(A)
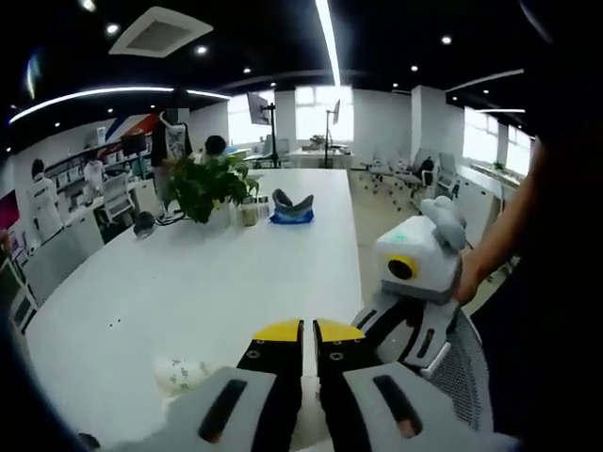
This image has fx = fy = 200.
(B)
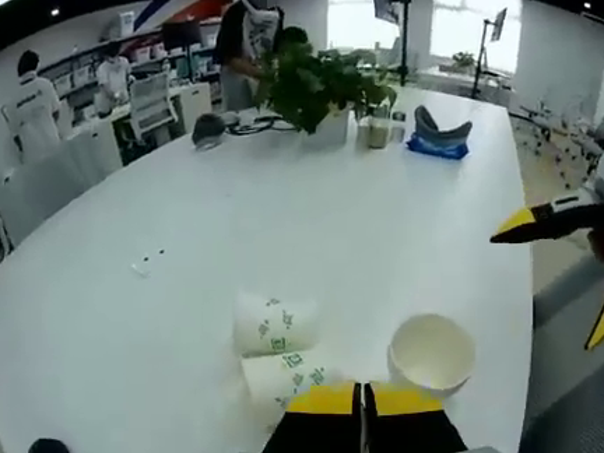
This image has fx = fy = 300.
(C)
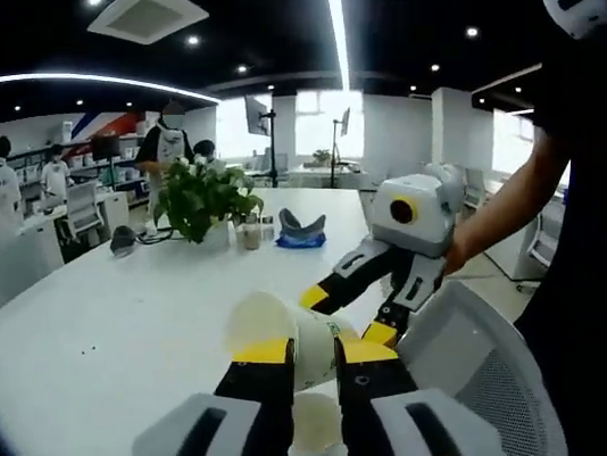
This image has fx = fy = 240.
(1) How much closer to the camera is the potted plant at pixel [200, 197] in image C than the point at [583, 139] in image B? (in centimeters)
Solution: 132.0 centimeters
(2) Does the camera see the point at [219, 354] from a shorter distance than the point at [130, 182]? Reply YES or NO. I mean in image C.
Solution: YES
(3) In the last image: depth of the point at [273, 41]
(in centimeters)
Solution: 315.6 centimeters
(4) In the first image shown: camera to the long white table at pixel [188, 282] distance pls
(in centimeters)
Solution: 48.3 centimeters
